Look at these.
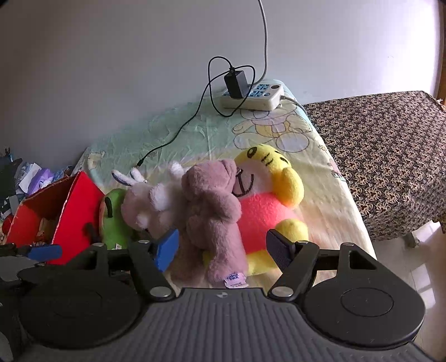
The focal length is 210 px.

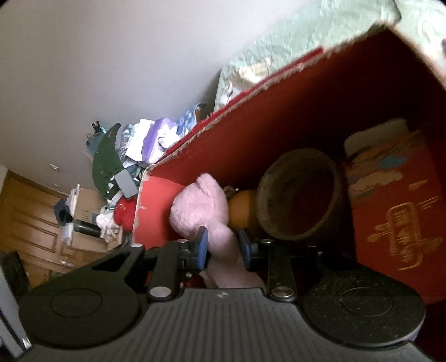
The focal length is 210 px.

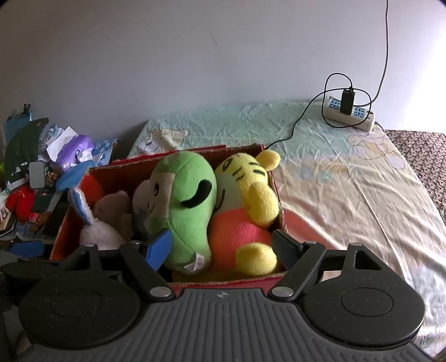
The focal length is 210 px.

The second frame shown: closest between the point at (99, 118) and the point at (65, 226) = The point at (99, 118).
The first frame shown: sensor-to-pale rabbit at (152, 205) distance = 25.0 cm.
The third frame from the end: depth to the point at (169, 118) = 61.1 cm.
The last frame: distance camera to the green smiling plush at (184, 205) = 18.4 cm.
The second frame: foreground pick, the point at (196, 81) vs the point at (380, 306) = The point at (380, 306).
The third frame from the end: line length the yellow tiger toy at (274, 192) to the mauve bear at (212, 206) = 7.5 cm.
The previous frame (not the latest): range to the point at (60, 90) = 58.9 cm.
